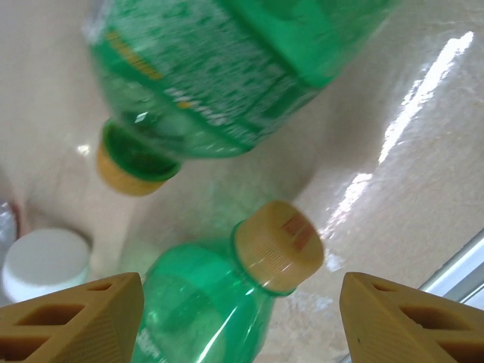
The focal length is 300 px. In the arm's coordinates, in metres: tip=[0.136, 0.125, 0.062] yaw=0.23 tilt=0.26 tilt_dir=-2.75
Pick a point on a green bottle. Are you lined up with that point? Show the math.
Green bottle: at (204, 318)
Going straight down, the gripper lands at: (248, 267)
Offset right in the image: about -0.015 m
Offset up in the image: about -0.023 m
Image right, in the arm's axes = (cos(yaw), sin(yaw)) = (cos(0.23), sin(0.23)) = (0.974, 0.228)
Image up, in the arm's axes = (-sin(yaw), cos(yaw)) = (-0.228, 0.974)
Move = offset right * image right + offset up * image up = -0.015 * (0.974, 0.228) + (-0.023) * (-0.228, 0.974) = (-0.009, -0.026) m
New position = tip + move = (0.136, 0.125) + (-0.009, -0.026) = (0.127, 0.099) m
Distance to move = sqrt((-0.009)^2 + (-0.026)^2) = 0.028 m
Lined up (within 0.02 m)? 0.028 >= 0.02, so no
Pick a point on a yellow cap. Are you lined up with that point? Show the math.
Yellow cap: at (278, 246)
Going straight down, the gripper lands at: (248, 267)
Offset right in the image: about 0.009 m
Offset up in the image: about 0.009 m
Image right, in the arm's axes = (cos(yaw), sin(yaw)) = (cos(0.23), sin(0.23)) = (0.974, 0.228)
Image up, in the arm's axes = (-sin(yaw), cos(yaw)) = (-0.228, 0.974)
Move = offset right * image right + offset up * image up = 0.009 * (0.974, 0.228) + 0.009 * (-0.228, 0.974) = (0.007, 0.011) m
New position = tip + move = (0.136, 0.125) + (0.007, 0.011) = (0.143, 0.136) m
Distance to move = sqrt(0.007^2 + 0.011^2) = 0.013 m
Lined up (within 0.02 m)? 0.013 < 0.02, so yes
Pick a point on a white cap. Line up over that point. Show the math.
White cap: at (41, 261)
Going straight down, the gripper lands at: (248, 267)
Offset right in the image: about -0.114 m
Offset up in the image: about -0.037 m, after correcting for the viewing angle (in raw pixels, the point is above the landing spot)
Image right, in the arm's axes = (cos(yaw), sin(yaw)) = (cos(0.23), sin(0.23)) = (0.974, 0.228)
Image up, in the arm's axes = (-sin(yaw), cos(yaw)) = (-0.228, 0.974)
Move = offset right * image right + offset up * image up = -0.114 * (0.974, 0.228) + (-0.037) * (-0.228, 0.974) = (-0.103, -0.062) m
New position = tip + move = (0.136, 0.125) + (-0.103, -0.062) = (0.033, 0.063) m
Distance to move = sqrt((-0.103)^2 + (-0.062)^2) = 0.120 m
Lined up to begin with (within 0.02 m)? 0.120 >= 0.02, so no
